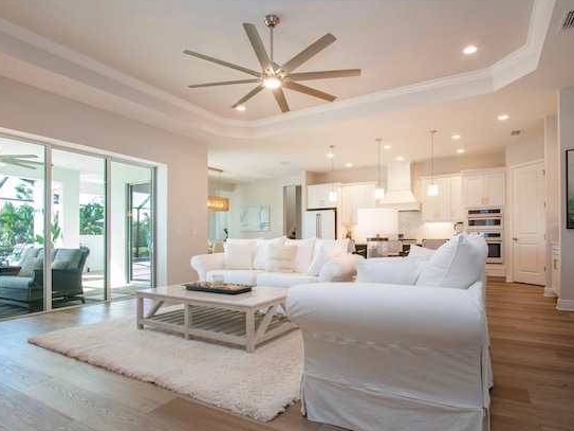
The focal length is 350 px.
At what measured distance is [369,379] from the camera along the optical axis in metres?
1.66

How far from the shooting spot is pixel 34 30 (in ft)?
11.1

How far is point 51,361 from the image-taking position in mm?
2530

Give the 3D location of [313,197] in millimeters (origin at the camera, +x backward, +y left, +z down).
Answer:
(-9468, -701, -484)

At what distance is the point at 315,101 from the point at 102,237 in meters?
3.77

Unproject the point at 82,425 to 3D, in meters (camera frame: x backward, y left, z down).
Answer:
(-1.69, 1.02, 1.04)

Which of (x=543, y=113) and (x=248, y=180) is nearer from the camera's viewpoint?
(x=543, y=113)

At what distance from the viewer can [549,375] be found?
2386 mm

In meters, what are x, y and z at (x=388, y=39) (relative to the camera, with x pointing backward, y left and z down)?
(-3.65, -1.04, -1.81)

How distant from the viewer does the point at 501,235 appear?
723 centimetres

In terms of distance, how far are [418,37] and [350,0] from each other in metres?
0.98

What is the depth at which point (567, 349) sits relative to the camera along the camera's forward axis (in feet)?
9.56

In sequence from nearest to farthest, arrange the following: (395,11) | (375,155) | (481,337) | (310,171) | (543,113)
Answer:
(481,337) < (395,11) < (543,113) < (375,155) < (310,171)

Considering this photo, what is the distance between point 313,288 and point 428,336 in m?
0.54

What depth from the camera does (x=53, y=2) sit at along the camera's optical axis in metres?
2.96

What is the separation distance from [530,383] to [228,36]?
3.81m

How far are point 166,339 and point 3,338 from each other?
1527 millimetres

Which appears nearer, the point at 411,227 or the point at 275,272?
the point at 275,272

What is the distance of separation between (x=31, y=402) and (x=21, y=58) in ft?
10.7

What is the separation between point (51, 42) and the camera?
3.59 metres

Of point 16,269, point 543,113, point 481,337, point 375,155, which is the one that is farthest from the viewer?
point 375,155

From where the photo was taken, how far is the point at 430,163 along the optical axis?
837cm
